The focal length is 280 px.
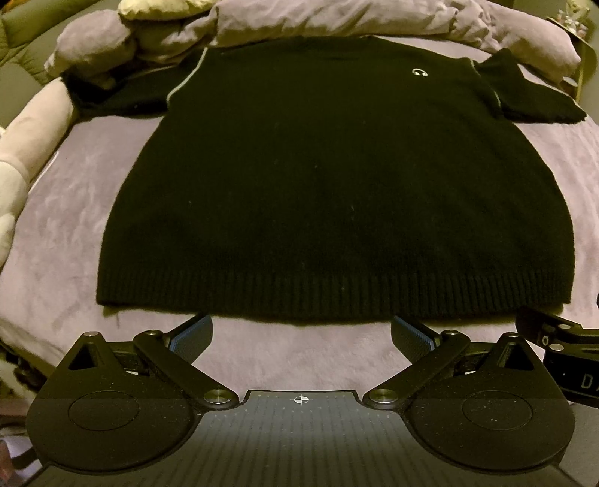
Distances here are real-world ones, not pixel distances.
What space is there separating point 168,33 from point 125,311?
0.66 m

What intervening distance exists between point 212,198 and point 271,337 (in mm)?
137

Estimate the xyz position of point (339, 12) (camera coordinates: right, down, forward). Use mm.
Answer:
(93, -573, 497)

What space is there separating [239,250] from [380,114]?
0.26 m

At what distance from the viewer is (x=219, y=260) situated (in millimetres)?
229

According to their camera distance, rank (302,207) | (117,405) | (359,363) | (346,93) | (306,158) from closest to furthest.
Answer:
(117,405)
(359,363)
(302,207)
(306,158)
(346,93)

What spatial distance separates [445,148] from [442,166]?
3.7cm

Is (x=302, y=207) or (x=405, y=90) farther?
(x=405, y=90)

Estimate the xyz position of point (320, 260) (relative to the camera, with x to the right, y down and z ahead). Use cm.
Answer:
(1.5, 1.0, 22.7)

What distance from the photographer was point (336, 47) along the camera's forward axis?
45.0cm

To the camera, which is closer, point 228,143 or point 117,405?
point 117,405

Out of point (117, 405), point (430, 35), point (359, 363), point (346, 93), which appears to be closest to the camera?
point (117, 405)

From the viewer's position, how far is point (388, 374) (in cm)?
20.1

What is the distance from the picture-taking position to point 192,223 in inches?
9.56

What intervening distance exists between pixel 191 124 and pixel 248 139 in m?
0.09

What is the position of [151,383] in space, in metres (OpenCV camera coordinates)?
(-0.040, 0.036, 0.061)

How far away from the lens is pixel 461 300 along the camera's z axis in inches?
8.24

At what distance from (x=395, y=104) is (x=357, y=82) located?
80 mm

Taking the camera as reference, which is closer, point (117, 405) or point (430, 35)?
point (117, 405)

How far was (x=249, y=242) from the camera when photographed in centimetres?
23.1

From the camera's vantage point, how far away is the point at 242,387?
202 mm

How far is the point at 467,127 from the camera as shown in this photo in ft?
1.05

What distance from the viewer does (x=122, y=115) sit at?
435 millimetres
